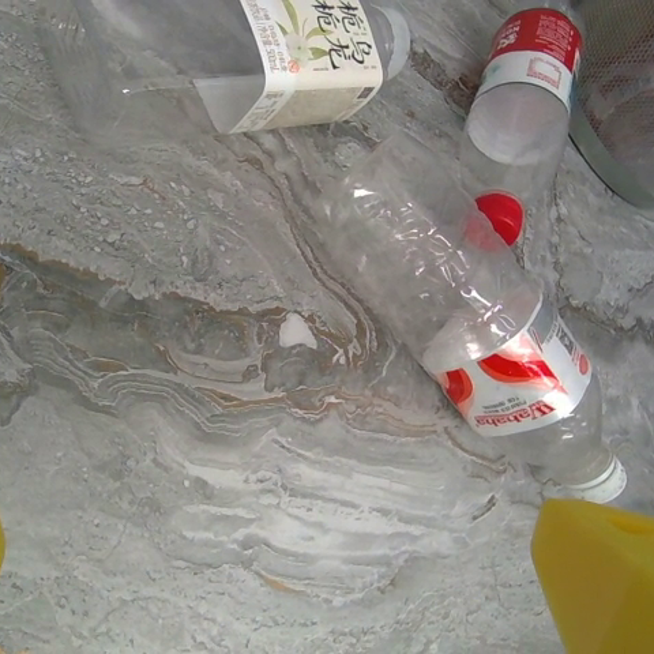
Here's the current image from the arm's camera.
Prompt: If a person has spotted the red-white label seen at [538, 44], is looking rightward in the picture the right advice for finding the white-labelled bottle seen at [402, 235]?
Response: no

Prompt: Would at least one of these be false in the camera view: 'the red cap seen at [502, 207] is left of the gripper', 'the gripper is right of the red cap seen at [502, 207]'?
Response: yes

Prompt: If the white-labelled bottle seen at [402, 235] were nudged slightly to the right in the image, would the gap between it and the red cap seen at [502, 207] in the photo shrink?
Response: yes

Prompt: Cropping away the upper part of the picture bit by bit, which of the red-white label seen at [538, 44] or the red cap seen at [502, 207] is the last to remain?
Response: the red cap

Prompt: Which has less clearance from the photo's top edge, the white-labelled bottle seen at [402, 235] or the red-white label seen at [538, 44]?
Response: the red-white label

